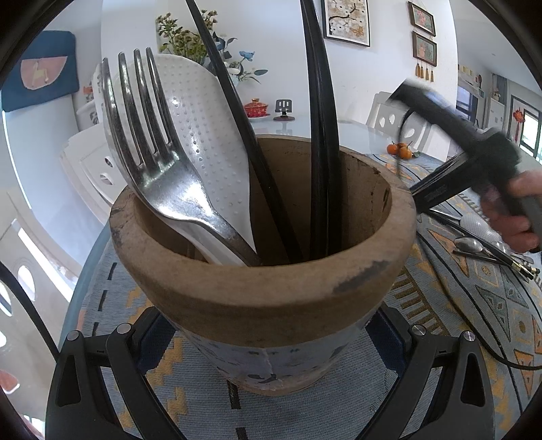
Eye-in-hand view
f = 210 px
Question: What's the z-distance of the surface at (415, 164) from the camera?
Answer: 37.3 cm

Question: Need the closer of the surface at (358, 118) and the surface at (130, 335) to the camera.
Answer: the surface at (130, 335)

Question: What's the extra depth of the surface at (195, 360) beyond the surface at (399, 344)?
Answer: 6.0 cm

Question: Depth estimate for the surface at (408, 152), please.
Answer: 41.8 cm

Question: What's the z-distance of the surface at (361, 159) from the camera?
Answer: 7.9 cm

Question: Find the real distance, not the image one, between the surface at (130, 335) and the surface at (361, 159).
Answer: 11.9 cm

